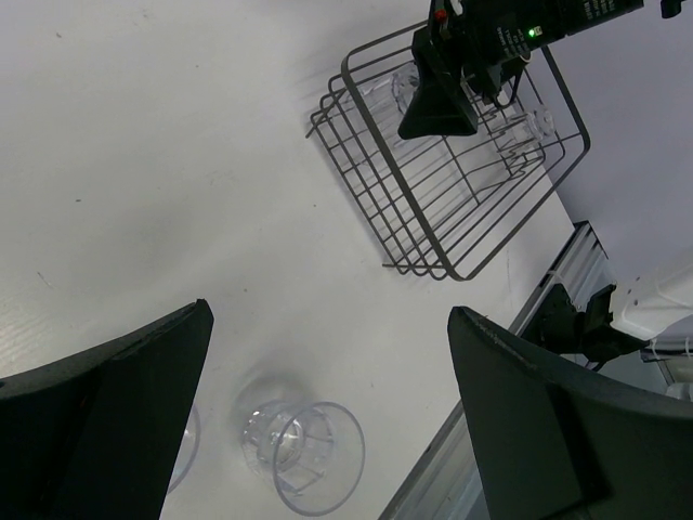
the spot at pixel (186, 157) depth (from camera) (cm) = 40.0
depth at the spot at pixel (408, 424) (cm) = 49.3
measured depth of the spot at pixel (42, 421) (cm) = 6.9
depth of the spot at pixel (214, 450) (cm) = 36.8
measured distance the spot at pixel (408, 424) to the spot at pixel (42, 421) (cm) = 47.0
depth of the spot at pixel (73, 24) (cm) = 36.4
